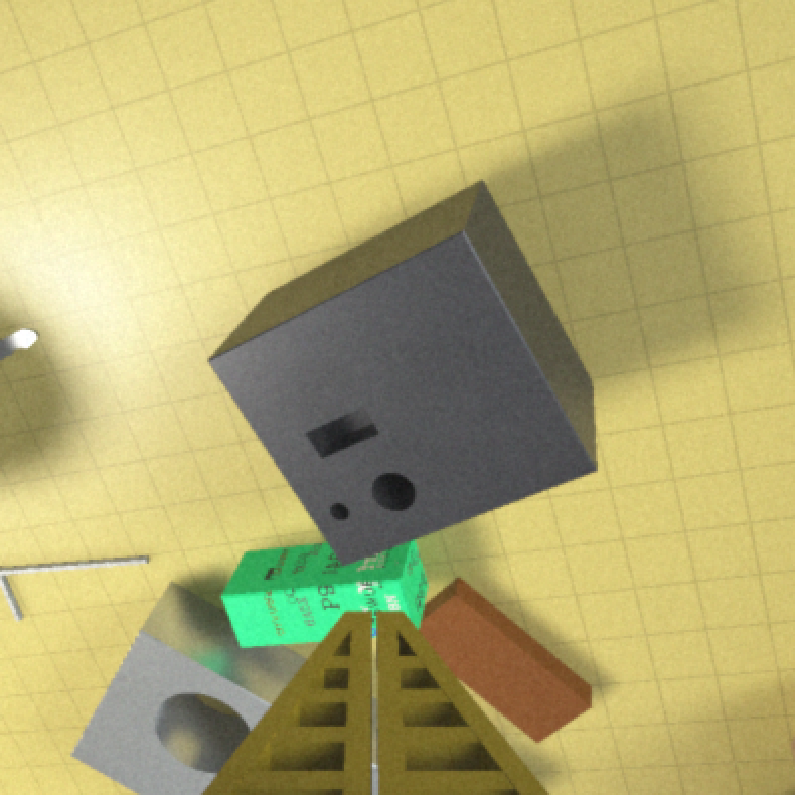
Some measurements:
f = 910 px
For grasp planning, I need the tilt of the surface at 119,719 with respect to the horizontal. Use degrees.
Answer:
0
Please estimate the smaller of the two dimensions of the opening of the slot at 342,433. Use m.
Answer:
0.009
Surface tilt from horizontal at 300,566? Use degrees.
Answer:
90
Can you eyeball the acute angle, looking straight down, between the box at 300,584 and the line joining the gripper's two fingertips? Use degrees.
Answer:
15
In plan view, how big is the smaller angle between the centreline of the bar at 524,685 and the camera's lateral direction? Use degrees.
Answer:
40
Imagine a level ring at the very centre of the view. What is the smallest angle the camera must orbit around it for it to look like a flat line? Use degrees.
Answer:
62
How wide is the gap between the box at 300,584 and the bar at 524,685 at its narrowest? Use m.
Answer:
0.005
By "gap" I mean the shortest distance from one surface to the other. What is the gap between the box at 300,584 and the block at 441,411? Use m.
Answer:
0.026
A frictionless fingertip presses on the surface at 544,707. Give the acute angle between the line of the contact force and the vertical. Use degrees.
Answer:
0
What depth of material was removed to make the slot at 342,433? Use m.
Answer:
0.010
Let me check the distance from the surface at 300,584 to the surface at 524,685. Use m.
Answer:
0.090
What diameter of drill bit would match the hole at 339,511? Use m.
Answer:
0.006
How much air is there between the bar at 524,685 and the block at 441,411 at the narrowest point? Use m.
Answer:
0.049
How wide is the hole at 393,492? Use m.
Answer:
0.013
